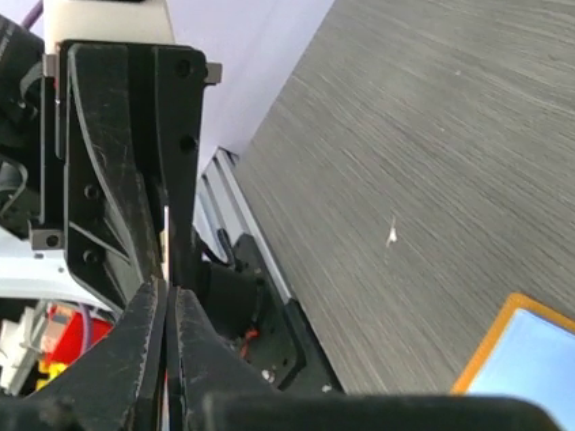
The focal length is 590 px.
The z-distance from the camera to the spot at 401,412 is 4 cm.
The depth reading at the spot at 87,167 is 23 cm.
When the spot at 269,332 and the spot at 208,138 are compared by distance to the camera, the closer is the spot at 269,332.
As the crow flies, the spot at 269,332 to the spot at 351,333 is 10 cm.
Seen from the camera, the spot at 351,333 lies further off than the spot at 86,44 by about 22 cm.
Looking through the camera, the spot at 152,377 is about 9 cm away.
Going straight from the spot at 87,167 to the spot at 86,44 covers 5 cm.
